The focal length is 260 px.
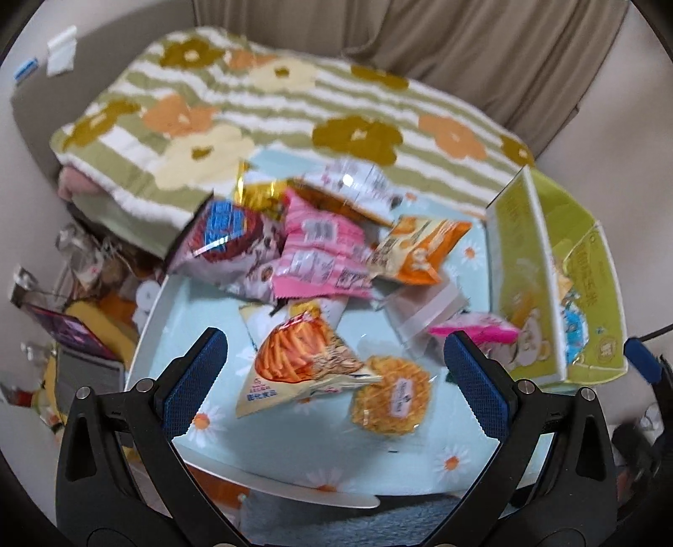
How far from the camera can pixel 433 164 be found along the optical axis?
735mm

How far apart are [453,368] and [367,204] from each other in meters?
0.217

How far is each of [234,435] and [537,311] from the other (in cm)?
34.2

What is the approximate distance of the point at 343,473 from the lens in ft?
0.654

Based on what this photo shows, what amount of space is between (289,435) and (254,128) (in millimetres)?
746

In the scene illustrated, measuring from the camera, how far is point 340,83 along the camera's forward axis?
0.872m

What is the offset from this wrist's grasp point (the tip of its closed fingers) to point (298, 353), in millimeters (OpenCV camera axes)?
(-29, 41, 62)

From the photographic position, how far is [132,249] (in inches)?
31.18

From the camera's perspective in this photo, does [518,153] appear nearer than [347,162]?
No

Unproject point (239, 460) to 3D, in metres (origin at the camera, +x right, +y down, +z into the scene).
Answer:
(-0.097, 0.203, 0.186)

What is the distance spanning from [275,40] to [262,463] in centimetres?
168.5

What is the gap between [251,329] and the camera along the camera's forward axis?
10.04 inches

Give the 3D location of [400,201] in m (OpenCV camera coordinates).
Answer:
(0.096, -0.083, 0.373)

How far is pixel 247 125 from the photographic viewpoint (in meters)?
0.669

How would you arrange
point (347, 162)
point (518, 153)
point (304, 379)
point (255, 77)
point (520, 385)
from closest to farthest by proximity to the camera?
1. point (520, 385)
2. point (304, 379)
3. point (347, 162)
4. point (255, 77)
5. point (518, 153)

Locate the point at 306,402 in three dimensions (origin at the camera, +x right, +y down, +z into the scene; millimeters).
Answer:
(-30, 147, 235)

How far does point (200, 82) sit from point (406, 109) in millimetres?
803

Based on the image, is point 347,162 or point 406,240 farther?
point 347,162

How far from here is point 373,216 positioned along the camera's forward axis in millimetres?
286

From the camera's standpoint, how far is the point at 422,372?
251 mm

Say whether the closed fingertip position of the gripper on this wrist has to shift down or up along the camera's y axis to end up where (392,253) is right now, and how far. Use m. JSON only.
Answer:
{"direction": "up", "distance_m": 0.040}

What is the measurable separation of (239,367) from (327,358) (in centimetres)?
11.0

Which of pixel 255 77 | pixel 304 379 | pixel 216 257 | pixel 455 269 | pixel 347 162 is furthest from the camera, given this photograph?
pixel 255 77

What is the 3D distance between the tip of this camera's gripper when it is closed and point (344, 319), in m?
0.158

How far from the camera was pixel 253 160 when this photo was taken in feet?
1.223

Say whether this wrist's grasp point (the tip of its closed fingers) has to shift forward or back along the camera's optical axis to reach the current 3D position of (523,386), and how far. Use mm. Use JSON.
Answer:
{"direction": "back", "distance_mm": 69}
